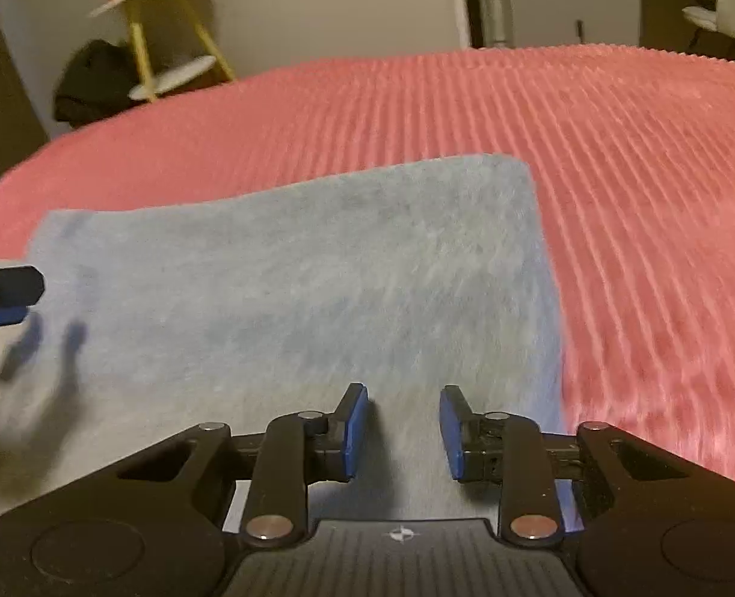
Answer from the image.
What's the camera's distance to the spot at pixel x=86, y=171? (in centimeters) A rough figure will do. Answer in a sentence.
Along the camera's viewing axis, the spot at pixel x=86, y=171 is 46 centimeters out.
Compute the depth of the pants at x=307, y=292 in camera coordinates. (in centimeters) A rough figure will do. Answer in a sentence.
The range from the camera to the pants at x=307, y=292 is 19 centimeters.
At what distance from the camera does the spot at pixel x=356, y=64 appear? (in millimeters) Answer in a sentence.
The camera is separated from the spot at pixel x=356, y=64 by 471 millimeters.
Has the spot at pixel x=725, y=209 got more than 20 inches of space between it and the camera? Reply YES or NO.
NO.
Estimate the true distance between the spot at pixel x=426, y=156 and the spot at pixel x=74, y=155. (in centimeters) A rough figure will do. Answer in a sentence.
distance from the spot at pixel x=426, y=156 to the spot at pixel x=74, y=155 is roughly 53 centimeters
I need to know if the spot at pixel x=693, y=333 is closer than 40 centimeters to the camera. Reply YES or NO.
YES.
